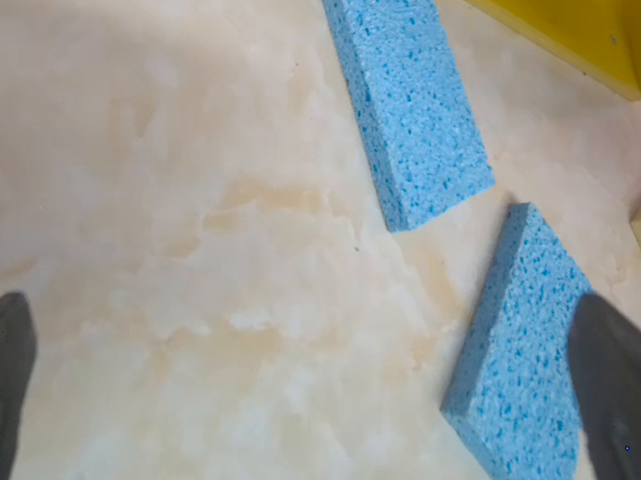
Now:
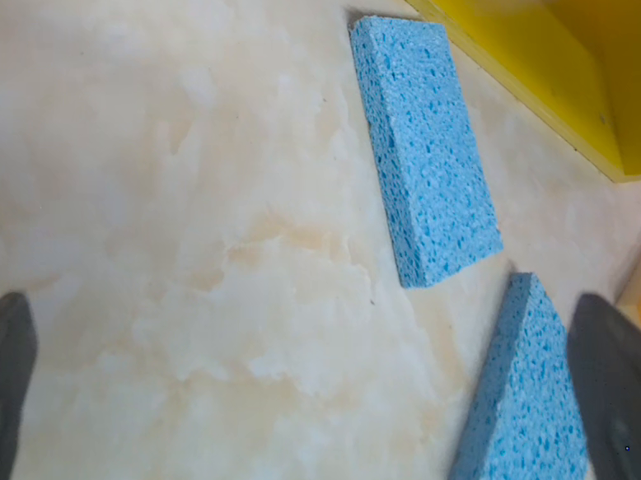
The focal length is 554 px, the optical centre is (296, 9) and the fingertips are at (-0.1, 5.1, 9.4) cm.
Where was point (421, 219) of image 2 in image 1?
[402, 166]
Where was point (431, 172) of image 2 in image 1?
[412, 120]
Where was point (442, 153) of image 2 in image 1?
[425, 100]
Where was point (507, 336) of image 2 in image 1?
[503, 265]
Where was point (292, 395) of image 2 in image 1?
[277, 341]
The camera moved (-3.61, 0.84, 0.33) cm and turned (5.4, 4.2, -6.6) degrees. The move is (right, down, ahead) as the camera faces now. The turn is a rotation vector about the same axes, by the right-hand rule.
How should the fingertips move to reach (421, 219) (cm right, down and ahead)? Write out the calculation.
Same point in image 1: (402, 166)
Lens distortion: small
Corrected for the turn = (402, 166) rotated by (-5.4, -4.2, 6.6) degrees = (341, 231)
Disparity in x = 341 − 421 = -80 px
Pixels from centre = 341 − 296 = 45 px
Depth = (focal length × move right − pixels from centre × move ahead) / disparity = (554 × (-3.61) − 45 × 0.33) / (-80) = (-1999.94 − 14.85) / (-80) = -2014.79 / (-80) = 25.2 cm
Right of the camera ≈ 5.7 cm
Down from the camera ≈ 8.9 cm
From the fingertips = (right, down, depth) − fingertips = (5.7, 8.9, 25.2) − (-0.1, 5.1, 9.4) = (5.8, 3.8, 15.8) cm
Is that point where the fingertips would close? no
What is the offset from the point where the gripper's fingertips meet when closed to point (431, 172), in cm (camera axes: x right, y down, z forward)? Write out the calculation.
Same point in image 1: (412, 120)
Lens distortion: small
Corrected for the turn = (412, 120) rotated by (-5.4, -4.2, 6.6) degrees = (356, 184)
Disparity in x = 356 − 431 = -75 px
Pixels from centre = 356 − 296 = 60 px
Depth = (focal length × move right − pixels from centre × move ahead) / disparity = (554 × (-3.61) − 60 × 0.33) / (-75) = (-1999.94 − 19.8) / (-75) = -2019.74 / (-75) = 26.9 cm
Right of the camera ≈ 6.6 cm
Down from the camera ≈ 7.4 cm
From the fingertips = (right, down, depth) − fingertips = (6.6, 7.4, 26.9) − (-0.1, 5.1, 9.4) = (6.7, 2.3, 17.5) cm
Is that point where the fingertips would close? no
